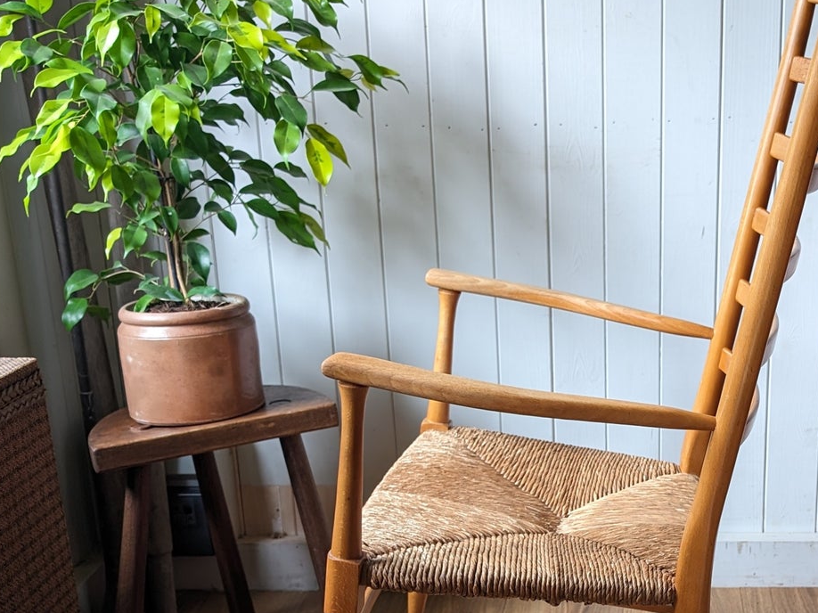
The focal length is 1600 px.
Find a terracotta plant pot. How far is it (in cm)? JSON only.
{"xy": [190, 363], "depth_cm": 190.7}
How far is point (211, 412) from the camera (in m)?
1.941
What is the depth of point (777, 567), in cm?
230.5
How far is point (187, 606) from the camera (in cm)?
226.3
